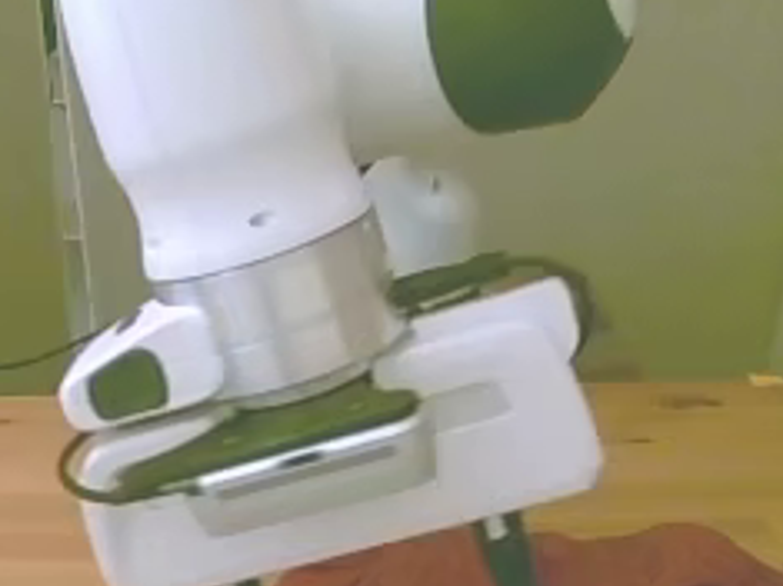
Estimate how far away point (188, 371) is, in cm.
46.8
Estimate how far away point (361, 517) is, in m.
0.503
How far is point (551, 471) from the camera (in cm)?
48.6
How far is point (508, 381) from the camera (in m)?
0.475
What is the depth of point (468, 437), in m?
0.485
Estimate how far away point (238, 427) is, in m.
0.496
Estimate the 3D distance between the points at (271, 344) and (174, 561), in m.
0.109
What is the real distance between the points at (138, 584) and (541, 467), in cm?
16.4
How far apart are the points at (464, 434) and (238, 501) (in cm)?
9.0
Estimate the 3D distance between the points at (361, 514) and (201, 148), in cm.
15.3
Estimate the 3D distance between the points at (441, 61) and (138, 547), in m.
0.214
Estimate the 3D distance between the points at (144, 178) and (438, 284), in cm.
11.3
